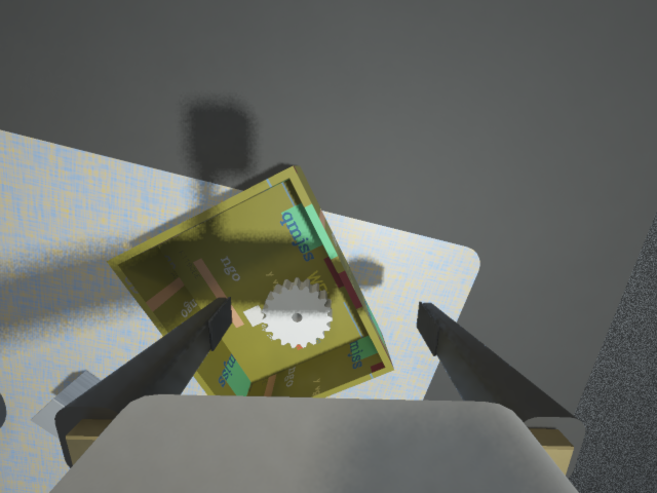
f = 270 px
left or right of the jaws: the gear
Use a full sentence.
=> The lateral correction needed for the gear is to the left.
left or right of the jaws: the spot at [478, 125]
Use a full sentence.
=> The lateral correction needed for the spot at [478, 125] is to the right.
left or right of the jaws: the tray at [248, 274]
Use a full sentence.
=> The lateral correction needed for the tray is to the left.
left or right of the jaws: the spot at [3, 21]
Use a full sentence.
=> The lateral correction needed for the spot at [3, 21] is to the left.
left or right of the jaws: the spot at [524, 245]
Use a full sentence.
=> The lateral correction needed for the spot at [524, 245] is to the right.
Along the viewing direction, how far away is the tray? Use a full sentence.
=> The distance between the lens and the tray is 21.0 cm.
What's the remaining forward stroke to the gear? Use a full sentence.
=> The approach depth from the fingertips to the gear is about 4.3 cm.
